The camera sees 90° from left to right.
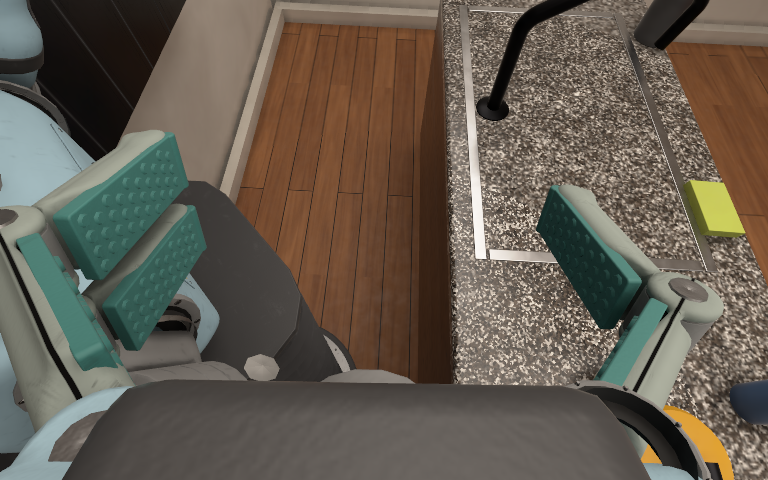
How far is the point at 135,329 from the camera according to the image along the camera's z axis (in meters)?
0.101

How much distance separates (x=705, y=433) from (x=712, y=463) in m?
0.056

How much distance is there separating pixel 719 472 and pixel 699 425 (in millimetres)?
61

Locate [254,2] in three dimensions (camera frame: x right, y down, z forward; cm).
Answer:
(-77.5, -142.1, 228.2)

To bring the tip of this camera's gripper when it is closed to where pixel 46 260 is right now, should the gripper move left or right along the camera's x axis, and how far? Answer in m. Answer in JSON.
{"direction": "left", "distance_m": 0.055}

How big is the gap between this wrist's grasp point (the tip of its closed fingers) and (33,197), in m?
0.276

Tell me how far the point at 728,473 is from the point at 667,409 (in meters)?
0.076

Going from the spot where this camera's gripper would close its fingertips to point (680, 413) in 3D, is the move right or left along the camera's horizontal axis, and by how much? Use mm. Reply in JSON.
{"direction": "right", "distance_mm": 341}

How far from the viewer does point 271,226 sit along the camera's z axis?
1887mm

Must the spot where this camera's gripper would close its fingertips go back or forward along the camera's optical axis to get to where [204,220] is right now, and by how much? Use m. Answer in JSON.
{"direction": "forward", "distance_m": 0.404}

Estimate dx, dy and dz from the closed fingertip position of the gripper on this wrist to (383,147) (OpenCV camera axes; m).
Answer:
(0.002, -0.503, 1.997)

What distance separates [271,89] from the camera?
91.24 inches

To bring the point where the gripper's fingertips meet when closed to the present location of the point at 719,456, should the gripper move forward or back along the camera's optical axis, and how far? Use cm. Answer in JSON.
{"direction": "forward", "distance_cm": 28.0}

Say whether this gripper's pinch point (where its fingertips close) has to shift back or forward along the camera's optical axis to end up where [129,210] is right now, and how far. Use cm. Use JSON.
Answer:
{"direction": "back", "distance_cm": 3.6}

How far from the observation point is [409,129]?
2193 millimetres

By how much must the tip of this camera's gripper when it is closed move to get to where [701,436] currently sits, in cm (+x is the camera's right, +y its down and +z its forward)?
(35.5, 23.0, 28.8)

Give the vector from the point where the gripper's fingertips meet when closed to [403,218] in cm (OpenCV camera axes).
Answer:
(10.3, -9.5, 179.0)

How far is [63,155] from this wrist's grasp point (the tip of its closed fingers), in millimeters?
321

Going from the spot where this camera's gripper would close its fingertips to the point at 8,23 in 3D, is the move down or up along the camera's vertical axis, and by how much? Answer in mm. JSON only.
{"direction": "up", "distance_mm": 178}

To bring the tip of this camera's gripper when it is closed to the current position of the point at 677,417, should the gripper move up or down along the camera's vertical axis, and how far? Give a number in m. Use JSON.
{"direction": "down", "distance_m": 0.214}
